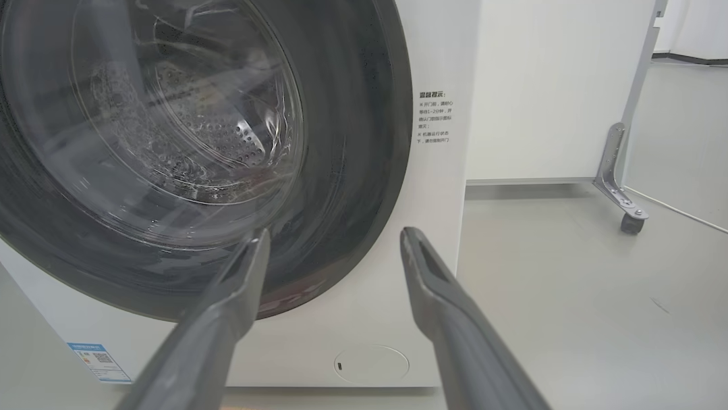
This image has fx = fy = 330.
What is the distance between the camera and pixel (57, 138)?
35.1 cm
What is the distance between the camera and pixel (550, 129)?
93.0 cm
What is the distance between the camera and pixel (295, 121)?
33.7 cm
